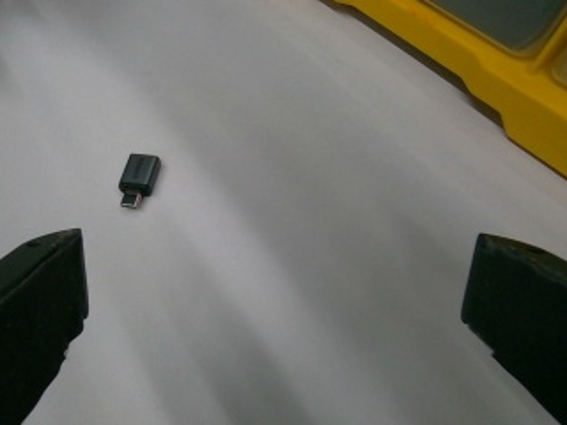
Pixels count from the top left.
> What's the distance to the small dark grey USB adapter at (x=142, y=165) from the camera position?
17.7 centimeters
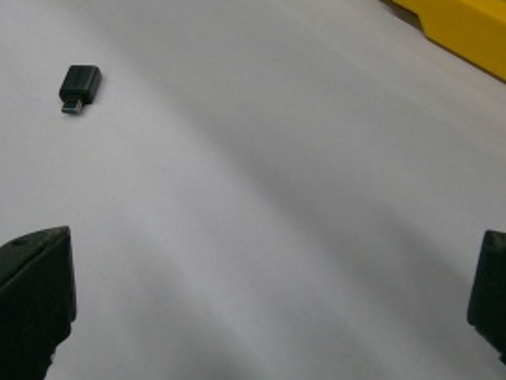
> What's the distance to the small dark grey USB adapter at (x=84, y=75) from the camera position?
18.7 centimeters
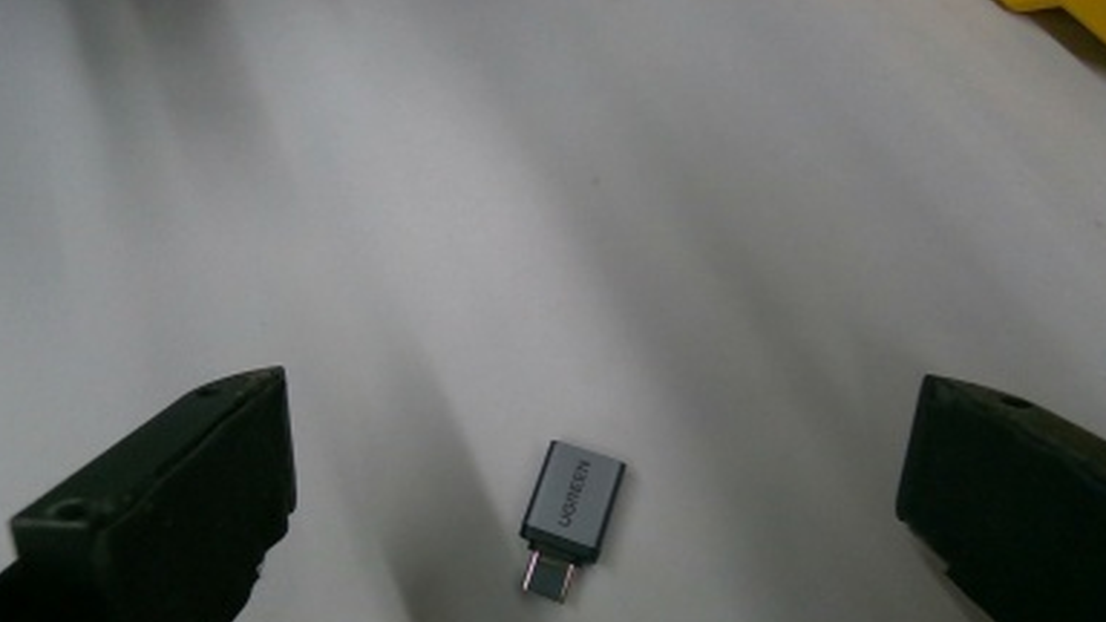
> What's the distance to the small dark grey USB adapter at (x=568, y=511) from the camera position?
11.0 centimeters
